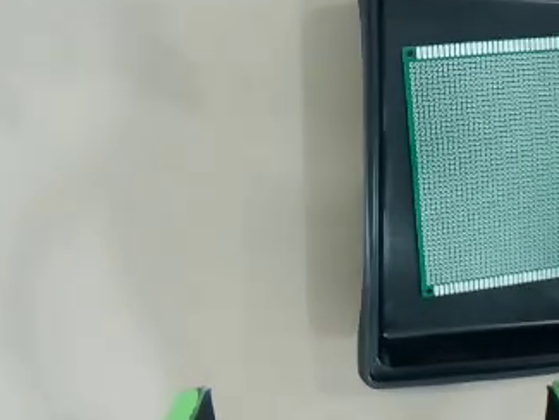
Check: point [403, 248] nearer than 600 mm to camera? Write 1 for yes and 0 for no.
1

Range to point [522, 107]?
The estimated depth of point [522, 107] from the camera is 267 mm.

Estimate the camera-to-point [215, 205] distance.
Point [215, 205] has a depth from the camera of 288 mm.

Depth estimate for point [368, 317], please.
Point [368, 317] is at a depth of 265 mm.

